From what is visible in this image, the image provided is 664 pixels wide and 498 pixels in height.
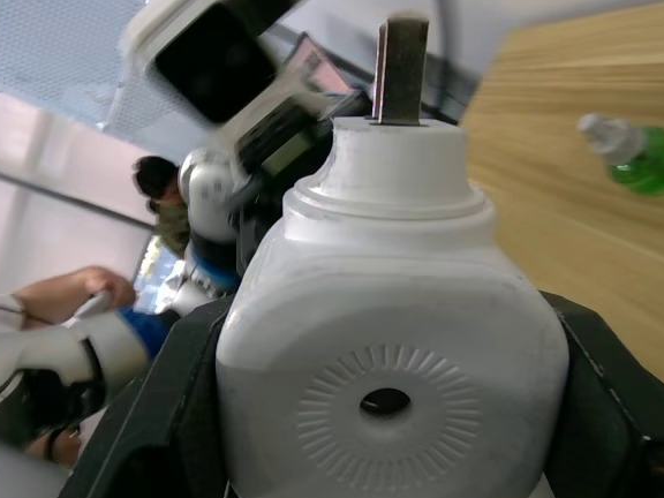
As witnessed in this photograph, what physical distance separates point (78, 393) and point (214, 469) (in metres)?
0.270

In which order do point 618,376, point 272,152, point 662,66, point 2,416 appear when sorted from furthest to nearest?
point 662,66, point 2,416, point 272,152, point 618,376

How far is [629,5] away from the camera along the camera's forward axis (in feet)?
1.407

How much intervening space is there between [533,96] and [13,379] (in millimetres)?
525

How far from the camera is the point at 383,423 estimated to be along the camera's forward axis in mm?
72

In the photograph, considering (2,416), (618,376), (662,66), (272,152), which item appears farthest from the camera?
(662,66)

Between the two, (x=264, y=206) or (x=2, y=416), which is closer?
(x=264, y=206)

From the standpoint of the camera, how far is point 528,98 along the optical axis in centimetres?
49.1

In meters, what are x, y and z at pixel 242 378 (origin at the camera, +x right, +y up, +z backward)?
(-0.013, -0.020, -0.067)

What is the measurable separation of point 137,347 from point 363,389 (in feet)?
0.972

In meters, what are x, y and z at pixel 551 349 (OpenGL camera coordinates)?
(0.033, -0.015, -0.067)

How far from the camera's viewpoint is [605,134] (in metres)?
0.295

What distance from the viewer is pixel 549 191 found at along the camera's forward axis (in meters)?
0.402

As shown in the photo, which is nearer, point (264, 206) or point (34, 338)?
point (264, 206)

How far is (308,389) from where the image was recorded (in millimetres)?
69

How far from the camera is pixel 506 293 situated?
65 millimetres

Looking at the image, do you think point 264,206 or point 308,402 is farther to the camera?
point 264,206

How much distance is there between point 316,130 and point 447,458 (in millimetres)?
140

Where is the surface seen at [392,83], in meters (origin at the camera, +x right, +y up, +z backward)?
(0.010, 0.026, -0.071)

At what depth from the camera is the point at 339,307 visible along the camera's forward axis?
64mm

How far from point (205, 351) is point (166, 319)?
0.306 m

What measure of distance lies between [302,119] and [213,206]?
4.72 inches

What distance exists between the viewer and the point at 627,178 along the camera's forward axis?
0.313 m
